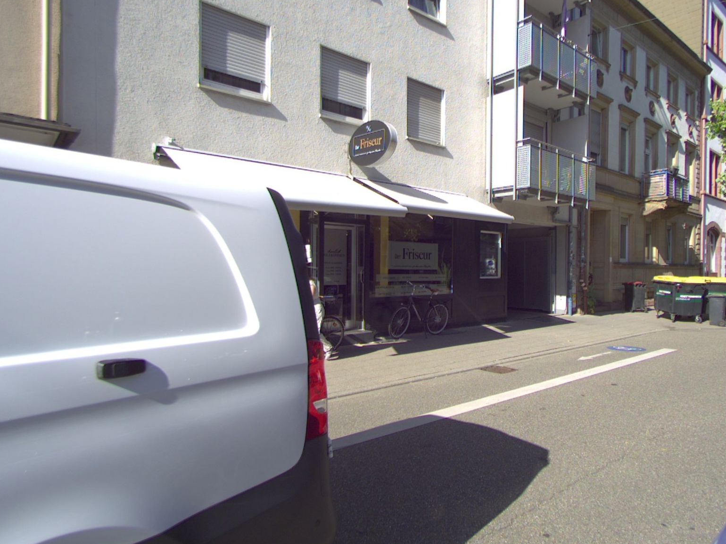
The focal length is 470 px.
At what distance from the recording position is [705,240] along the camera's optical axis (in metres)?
22.0

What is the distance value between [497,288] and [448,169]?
3.42 metres

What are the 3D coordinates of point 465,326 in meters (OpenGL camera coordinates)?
(2.56, -1.28, -11.40)

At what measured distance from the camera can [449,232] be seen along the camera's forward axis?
37.1 feet

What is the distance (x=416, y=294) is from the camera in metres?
10.2

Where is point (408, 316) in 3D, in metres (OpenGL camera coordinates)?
(1.03, -0.93, -10.22)

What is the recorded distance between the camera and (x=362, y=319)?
32.3ft

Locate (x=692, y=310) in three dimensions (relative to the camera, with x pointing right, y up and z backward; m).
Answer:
(9.99, -1.11, -13.60)

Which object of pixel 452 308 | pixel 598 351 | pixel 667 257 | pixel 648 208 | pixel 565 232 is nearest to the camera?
pixel 598 351

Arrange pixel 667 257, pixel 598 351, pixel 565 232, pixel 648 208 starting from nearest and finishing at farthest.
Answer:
pixel 598 351 < pixel 565 232 < pixel 648 208 < pixel 667 257

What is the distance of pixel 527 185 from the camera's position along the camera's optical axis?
11098 millimetres

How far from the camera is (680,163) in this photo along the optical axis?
2011 centimetres

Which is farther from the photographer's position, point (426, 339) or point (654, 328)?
point (654, 328)

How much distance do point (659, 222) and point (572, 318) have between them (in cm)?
890

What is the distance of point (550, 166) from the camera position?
11.3 meters

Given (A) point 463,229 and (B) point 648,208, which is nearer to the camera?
(A) point 463,229

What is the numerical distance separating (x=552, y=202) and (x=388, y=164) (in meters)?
6.04

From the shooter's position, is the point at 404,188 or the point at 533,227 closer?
the point at 404,188

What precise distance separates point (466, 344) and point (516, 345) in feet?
3.28

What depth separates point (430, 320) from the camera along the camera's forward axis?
10164 mm

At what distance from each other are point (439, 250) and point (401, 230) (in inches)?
55.3

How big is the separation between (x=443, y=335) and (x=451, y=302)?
122cm

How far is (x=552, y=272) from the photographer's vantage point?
1477 centimetres
